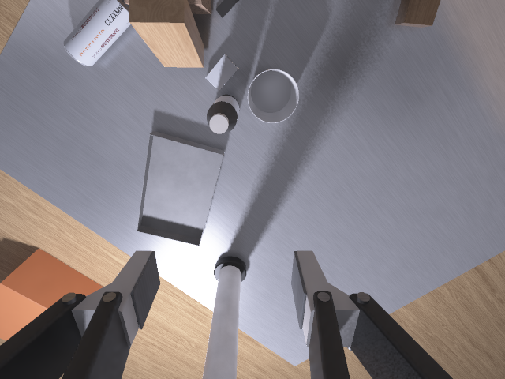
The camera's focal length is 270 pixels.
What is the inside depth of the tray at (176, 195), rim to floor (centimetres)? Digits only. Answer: 2.6
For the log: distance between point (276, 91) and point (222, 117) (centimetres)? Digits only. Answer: 17.4
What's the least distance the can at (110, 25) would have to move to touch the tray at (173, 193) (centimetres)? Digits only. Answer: 15.4
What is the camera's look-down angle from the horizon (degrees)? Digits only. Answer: 63
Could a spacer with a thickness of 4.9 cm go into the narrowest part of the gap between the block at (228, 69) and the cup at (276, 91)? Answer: Nope
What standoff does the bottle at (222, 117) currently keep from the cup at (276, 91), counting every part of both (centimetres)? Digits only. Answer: 2.3
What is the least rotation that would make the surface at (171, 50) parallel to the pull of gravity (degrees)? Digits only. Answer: 24
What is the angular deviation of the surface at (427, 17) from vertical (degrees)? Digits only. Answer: 90
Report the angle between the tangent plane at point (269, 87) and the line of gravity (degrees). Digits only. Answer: 90
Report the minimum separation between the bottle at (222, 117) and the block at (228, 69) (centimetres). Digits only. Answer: 1.0
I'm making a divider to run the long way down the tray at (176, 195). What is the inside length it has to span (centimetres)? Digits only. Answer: 25.0
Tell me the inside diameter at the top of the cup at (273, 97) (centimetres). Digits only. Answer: 8.9
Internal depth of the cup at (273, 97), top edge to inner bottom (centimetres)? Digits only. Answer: 6.9
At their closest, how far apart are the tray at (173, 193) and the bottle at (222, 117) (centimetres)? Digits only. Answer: 6.5
